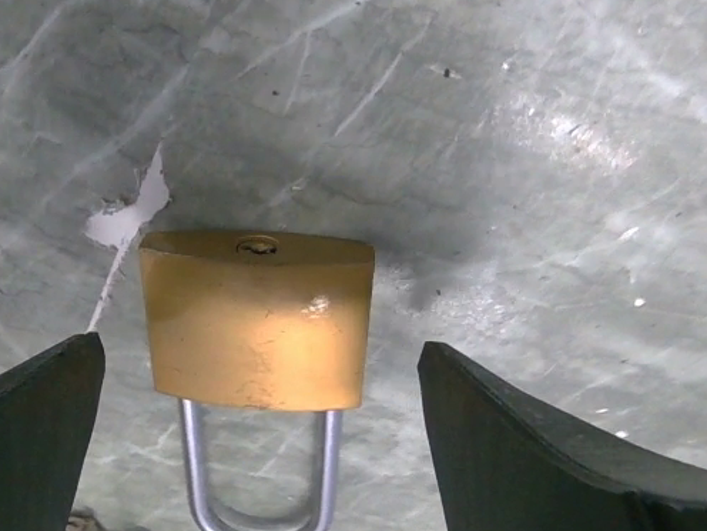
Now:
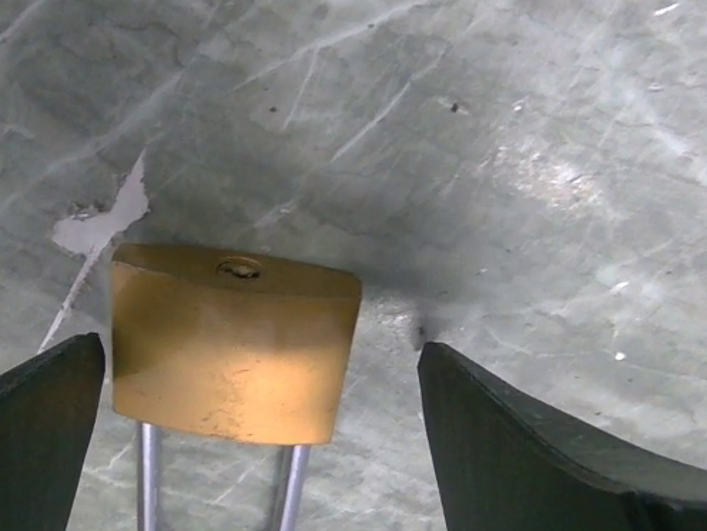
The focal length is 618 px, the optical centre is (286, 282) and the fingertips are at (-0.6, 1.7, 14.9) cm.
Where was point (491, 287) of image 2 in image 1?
[502, 244]
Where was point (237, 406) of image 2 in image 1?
[267, 376]
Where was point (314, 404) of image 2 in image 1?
[340, 369]
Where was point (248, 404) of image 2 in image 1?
[277, 374]
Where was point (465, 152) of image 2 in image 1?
[462, 114]
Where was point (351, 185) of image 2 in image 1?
[355, 157]
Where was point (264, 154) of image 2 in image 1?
[271, 136]
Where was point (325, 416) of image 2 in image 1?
[352, 379]
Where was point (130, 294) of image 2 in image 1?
[157, 278]
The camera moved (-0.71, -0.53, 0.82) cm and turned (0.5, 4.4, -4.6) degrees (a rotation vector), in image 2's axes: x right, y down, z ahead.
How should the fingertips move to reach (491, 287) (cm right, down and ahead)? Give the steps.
In image 1: (502, 244)
Lens distortion: small
With the camera's turn undone = (502, 244) rotated by (-0.5, -4.4, 4.6) degrees = (452, 265)
Shift in x = 452 - 491 = -39 px
Pixels from centre = 452 - 286 = 166 px
Depth = (focal length × move right - pixels from centre × move ahead) / shift = (618 × (-0.71) - 166 × 0.82) / (-39) = (-438.78 - 136.12) / (-39) = -574.9 / (-39) = 14.7 cm
Right of the camera = (x - centre x) × depth / focal length = (491 - 286) × 14.7 / 618 = 4.9 cm
Down from the camera = (y - centre y) × depth / focal length = (287 - 282) × 14.7 / 618 = 0.1 cm
From the fingertips = (right, down, depth) - fingertips = (4.9, 0.1, 14.7) - (-0.6, 1.7, 14.9) = (5.5, -1.6, -0.2) cm
If I closed now, would that point be between the fingertips? no
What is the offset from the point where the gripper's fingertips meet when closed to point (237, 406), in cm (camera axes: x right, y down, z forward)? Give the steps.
In image 1: (267, 376)
Lens distortion: small
With the camera's turn undone = (267, 376) rotated by (-0.5, -4.4, 4.6) degrees = (212, 378)
Shift in y = 378 - 406 = -28 px
Pixels from centre = 378 - 282 = 96 px
Depth = (focal length × move down - pixels from centre × move ahead) / shift = (618 × (-0.53) - 96 × 0.82) / (-28) = (-327.54 - 78.72) / (-28) = -406.26 / (-28) = 14.5 cm
Right of the camera = (x - centre x) × depth / focal length = (237 - 286) × 14.5 / 618 = -1.1 cm
Down from the camera = (y - centre y) × depth / focal length = (406 - 282) × 14.5 / 618 = 2.9 cm
From the fingertips = (right, down, depth) - fingertips = (-1.1, 2.9, 14.5) - (-0.6, 1.7, 14.9) = (-0.5, 1.2, -0.4) cm
If I closed now, would that point be between the fingertips? yes
